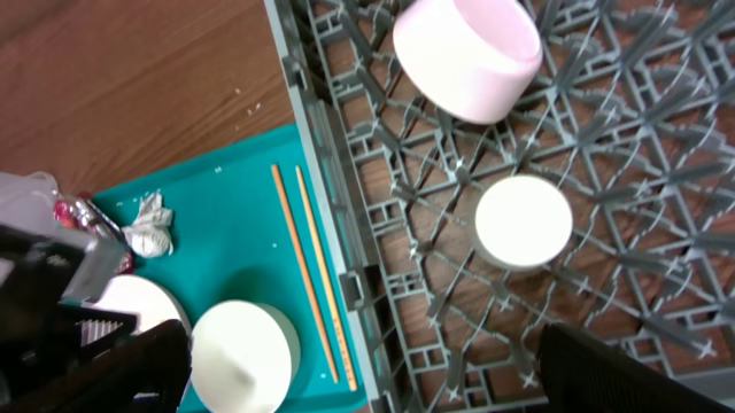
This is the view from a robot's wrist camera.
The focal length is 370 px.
need to line the fingers up with the white bowl seen at <465, 40>, which way, left or right?
right
How much approach distance remains between the fingertips and the teal tray seen at <231, 263> (centimeters)?
29.3
How much space is there between your fingertips and the chopstick seen at <273, 166> (centimeters)?
35.0
